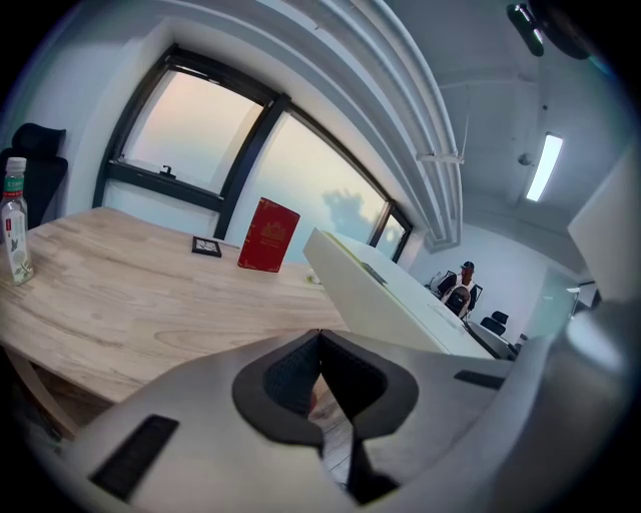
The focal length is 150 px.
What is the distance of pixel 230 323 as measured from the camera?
0.274m

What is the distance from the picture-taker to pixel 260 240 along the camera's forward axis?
54.9 centimetres

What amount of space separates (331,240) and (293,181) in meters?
1.107

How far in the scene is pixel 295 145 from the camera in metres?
1.031

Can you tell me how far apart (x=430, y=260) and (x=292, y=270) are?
10.701ft

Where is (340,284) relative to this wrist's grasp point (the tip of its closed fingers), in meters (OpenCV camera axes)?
(0.018, -0.018, 0.082)

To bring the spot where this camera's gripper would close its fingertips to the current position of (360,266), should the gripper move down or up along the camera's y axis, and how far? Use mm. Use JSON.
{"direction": "up", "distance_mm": 42}

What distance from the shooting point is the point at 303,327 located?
376 millimetres

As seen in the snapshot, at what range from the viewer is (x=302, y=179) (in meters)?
1.181

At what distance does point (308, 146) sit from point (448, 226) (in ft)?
8.232

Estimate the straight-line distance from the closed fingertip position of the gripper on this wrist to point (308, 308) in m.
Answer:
0.393

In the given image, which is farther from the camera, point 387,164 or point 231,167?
point 387,164

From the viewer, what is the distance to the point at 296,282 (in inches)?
25.44

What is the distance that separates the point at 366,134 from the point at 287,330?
4.378 feet

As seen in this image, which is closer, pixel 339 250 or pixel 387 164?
pixel 339 250

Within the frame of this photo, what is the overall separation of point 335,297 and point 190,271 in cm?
42.0

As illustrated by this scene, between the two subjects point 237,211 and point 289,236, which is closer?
point 289,236

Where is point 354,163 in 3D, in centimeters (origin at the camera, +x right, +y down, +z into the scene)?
(33.3, -90.5, 132.1)

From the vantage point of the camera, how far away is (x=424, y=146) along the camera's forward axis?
3.043ft

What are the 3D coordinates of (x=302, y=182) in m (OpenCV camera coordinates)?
(-0.141, -0.618, 1.190)

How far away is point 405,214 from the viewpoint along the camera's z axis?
209.6 cm

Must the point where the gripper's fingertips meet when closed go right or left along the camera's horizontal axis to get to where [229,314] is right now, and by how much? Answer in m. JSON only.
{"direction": "left", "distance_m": 0.208}

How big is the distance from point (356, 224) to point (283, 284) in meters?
1.358

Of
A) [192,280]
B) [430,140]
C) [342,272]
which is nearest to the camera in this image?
[342,272]

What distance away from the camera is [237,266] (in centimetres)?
53.4

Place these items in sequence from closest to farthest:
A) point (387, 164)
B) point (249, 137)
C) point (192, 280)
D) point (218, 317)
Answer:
point (218, 317)
point (192, 280)
point (249, 137)
point (387, 164)

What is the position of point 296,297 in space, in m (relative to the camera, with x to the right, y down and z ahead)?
(-0.080, 0.143, 0.519)
